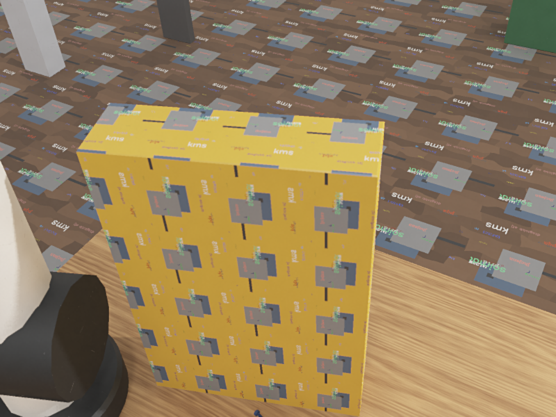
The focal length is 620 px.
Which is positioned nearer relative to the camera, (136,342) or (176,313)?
(176,313)

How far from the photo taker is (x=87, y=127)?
7.675ft

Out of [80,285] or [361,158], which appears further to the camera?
[80,285]

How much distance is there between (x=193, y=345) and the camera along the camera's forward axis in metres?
0.526

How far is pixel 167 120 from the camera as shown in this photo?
41.4cm

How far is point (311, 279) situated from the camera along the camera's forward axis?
43.7 centimetres

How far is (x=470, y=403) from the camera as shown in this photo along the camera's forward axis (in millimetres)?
558

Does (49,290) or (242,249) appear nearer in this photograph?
(242,249)

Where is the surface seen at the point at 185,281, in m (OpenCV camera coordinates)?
(-0.070, 0.055, 0.467)

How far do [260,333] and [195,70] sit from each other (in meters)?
2.246

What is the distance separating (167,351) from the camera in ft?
1.775

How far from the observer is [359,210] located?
1.254 feet

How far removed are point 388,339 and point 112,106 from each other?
353mm

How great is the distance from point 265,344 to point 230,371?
6.1 centimetres

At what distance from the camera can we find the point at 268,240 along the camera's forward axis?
0.417 metres

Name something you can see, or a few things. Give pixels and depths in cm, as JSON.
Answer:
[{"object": "box", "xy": [242, 246], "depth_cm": 42.7}]

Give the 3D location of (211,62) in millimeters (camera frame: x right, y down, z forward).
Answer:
(-285, -626, 2647)

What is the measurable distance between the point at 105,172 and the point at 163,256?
0.082 metres
